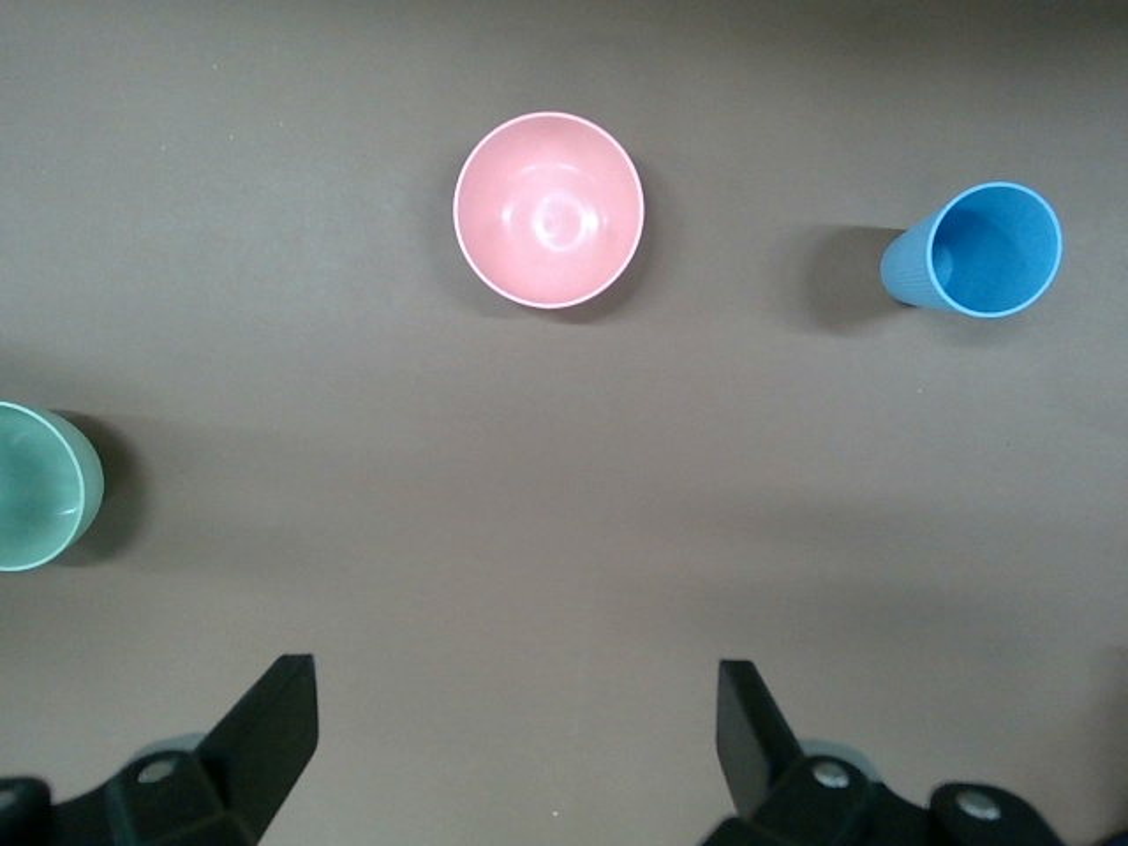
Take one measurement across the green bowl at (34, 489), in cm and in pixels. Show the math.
Real size ≈ 11.7 cm
Edge pixels: (51, 413), (51, 559)
Size in pixels = 559 - 413 = 146 px
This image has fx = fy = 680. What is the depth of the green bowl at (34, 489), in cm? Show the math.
Distance from the camera = focal length · real size / size in pixels = 680 · 11.7 / 146 = 54.5 cm
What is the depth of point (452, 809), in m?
0.604
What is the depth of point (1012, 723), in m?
0.571
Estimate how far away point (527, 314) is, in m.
0.546
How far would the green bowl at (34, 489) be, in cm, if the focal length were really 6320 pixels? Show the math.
Distance from the camera = focal length · real size / size in pixels = 6320 · 11.7 / 146 = 506.5 cm
